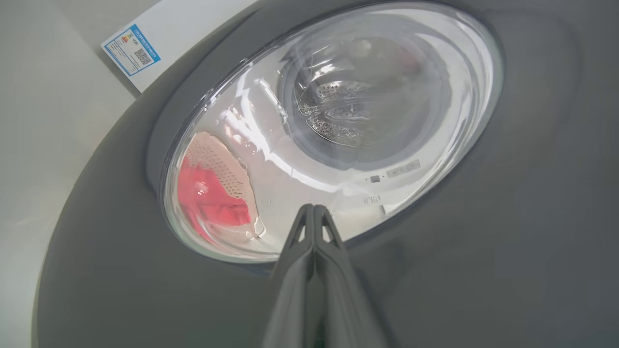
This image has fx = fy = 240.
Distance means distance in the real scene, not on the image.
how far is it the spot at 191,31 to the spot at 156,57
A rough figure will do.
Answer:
8 centimeters.
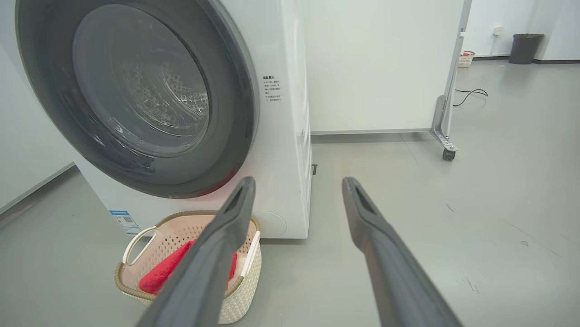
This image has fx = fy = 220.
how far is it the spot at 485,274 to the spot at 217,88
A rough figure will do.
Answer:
71 centimeters.
